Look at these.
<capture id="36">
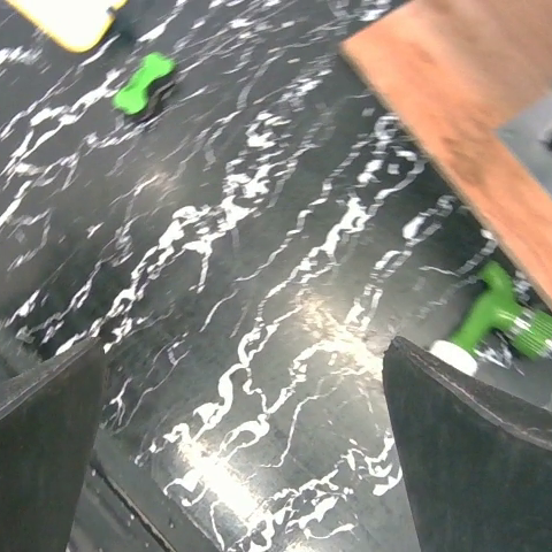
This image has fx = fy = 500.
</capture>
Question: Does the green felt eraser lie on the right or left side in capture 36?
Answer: Left.

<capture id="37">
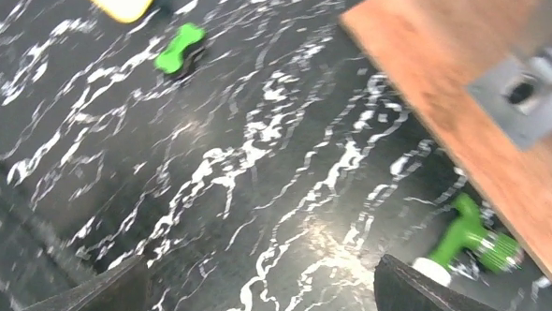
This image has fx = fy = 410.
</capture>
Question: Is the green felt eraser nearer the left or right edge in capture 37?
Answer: Left.

